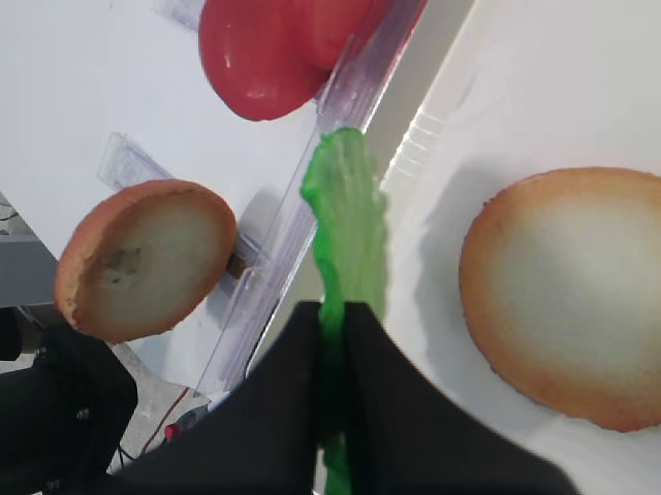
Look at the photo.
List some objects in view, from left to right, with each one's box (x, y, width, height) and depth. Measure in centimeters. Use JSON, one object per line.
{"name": "bread bun", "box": [55, 179, 182, 163], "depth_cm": 24.9}
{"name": "red tomato", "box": [199, 0, 129, 121], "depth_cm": 21.4}
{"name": "white tray", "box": [384, 0, 277, 495], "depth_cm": 21.4}
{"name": "bread bun", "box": [460, 168, 201, 263], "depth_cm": 19.2}

